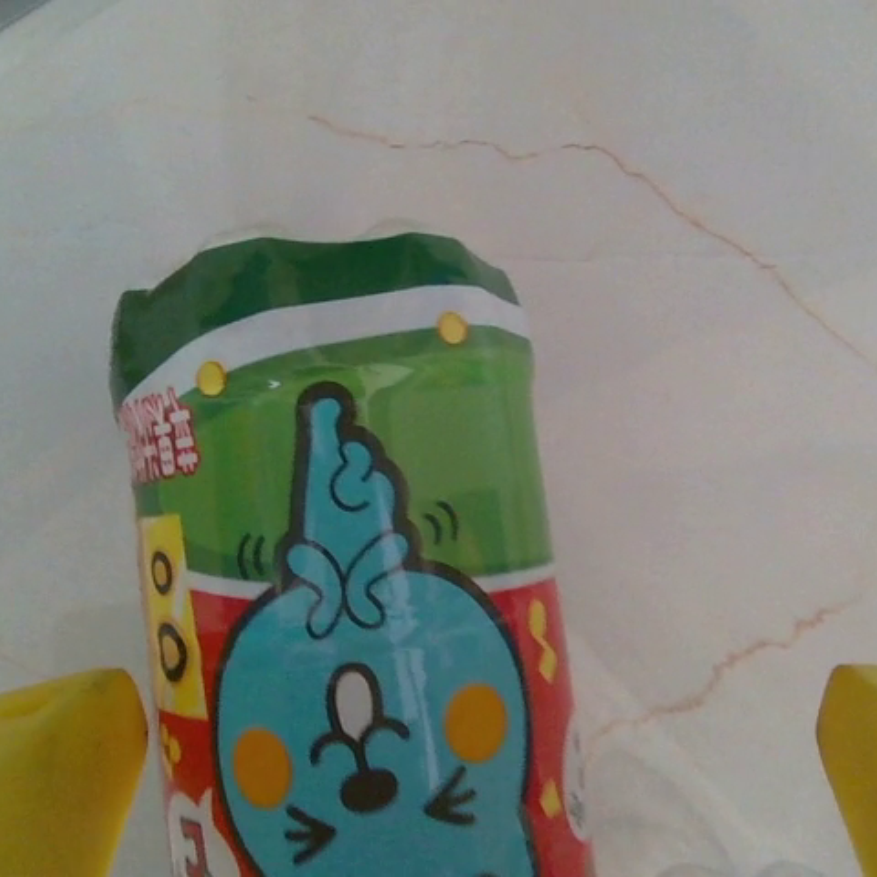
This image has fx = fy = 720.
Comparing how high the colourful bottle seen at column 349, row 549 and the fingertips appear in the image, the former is higher.
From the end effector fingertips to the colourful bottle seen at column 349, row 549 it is 3.0 centimetres.
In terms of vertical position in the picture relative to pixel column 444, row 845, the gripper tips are further up.
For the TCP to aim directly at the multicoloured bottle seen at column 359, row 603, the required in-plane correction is 1.4 centimetres to the left and 2.1 centimetres up.
